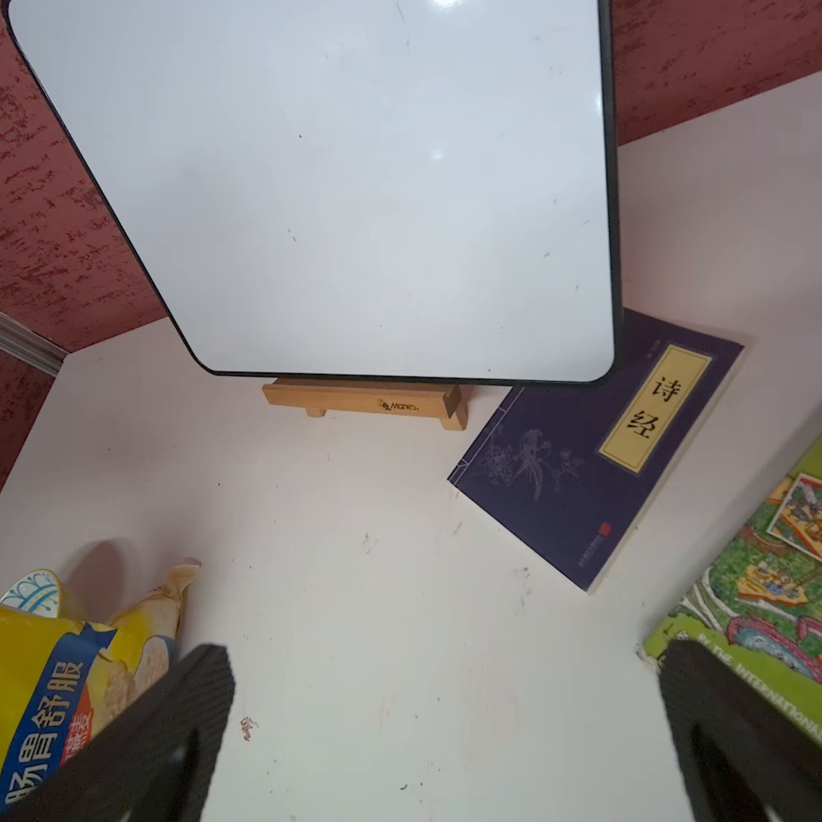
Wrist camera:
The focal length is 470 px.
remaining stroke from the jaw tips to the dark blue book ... 219 millimetres
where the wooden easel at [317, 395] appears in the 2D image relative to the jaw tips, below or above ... Above
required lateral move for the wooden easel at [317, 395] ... Left
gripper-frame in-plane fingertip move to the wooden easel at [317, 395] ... Left by 110 millimetres and down by 85 millimetres
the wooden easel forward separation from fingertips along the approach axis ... 303 millimetres
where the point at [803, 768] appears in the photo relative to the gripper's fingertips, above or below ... Below
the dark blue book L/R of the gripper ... Right
